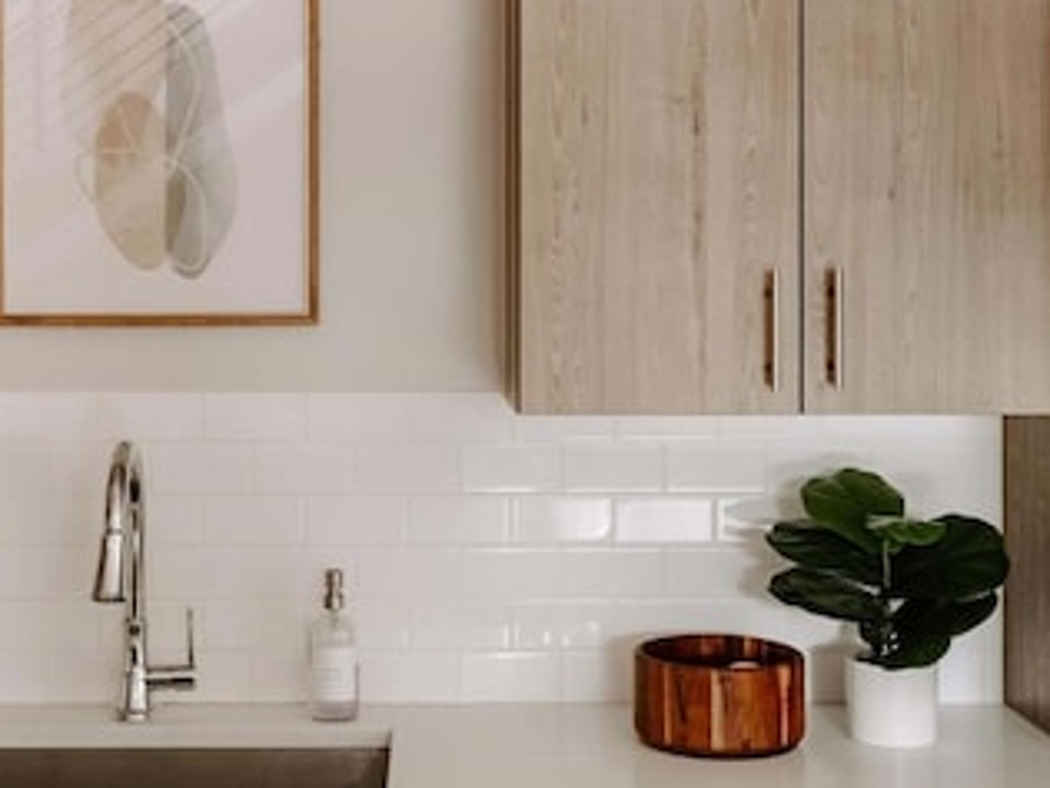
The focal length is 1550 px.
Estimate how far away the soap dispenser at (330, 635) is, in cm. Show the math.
Edges: (333, 567), (333, 722)
Real span ≈ 22.9 cm
Span in pixels = 722 − 567 = 155 px
Depth = focal length × real span ÷ span in pixels = 1550 × 22.9 ÷ 155 = 229.0 cm
